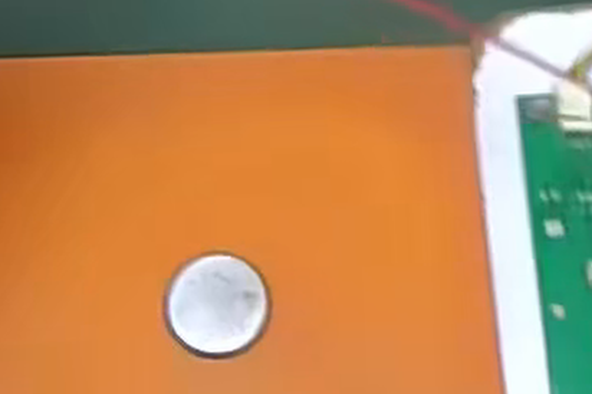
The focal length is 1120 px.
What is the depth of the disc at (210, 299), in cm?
32.1
